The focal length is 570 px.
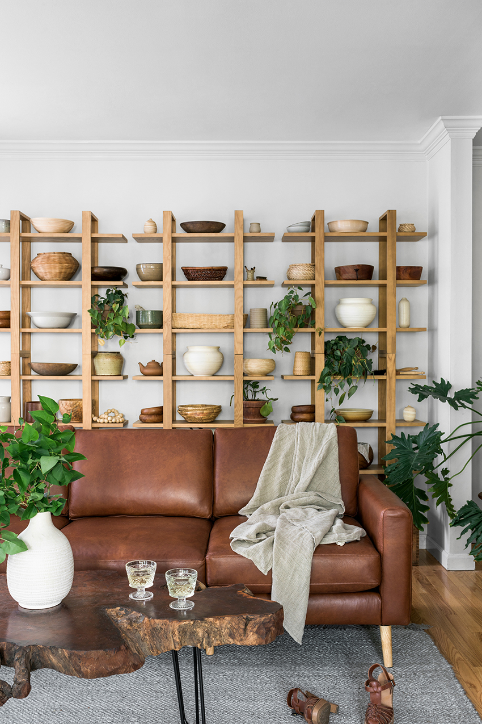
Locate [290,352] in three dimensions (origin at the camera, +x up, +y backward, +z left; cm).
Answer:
(7, -423, -36)

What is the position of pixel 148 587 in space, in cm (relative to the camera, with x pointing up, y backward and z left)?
(-74, -187, 30)

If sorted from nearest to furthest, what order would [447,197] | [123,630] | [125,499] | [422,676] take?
1. [123,630]
2. [422,676]
3. [125,499]
4. [447,197]

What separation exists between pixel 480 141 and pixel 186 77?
2201 millimetres

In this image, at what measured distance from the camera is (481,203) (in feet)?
13.9

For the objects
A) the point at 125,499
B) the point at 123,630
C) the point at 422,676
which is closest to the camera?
the point at 123,630

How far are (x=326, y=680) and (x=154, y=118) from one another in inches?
132

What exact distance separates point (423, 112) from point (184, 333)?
2.13 m

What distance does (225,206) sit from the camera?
426 centimetres

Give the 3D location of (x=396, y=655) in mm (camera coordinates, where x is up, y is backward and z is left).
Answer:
(-1272, -2469, -675)

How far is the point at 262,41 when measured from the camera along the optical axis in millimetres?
2837

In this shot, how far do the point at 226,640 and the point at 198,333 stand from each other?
2.77 meters

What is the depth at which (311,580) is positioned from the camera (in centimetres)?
239

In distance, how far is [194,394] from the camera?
4244 millimetres

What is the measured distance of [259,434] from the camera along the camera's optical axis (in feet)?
10.3

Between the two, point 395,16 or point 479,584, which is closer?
point 395,16

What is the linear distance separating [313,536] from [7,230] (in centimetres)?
301

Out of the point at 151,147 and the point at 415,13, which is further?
the point at 151,147

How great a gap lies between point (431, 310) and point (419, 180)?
3.17ft

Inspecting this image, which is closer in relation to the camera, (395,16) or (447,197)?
(395,16)

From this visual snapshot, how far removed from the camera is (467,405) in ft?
13.2

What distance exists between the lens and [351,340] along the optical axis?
3918 mm

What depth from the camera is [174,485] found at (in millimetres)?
3015
